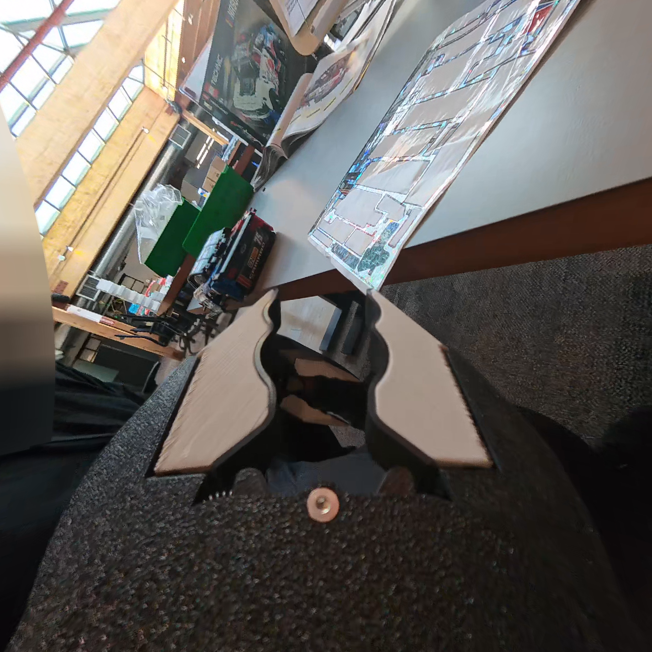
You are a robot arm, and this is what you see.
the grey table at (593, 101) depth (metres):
0.102
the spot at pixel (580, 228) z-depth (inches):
4.0
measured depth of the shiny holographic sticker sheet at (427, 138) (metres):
0.184
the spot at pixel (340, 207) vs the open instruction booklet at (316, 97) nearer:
spot at pixel (340, 207)
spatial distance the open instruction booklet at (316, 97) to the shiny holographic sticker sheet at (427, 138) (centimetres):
47.6
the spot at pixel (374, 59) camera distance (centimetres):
38.3
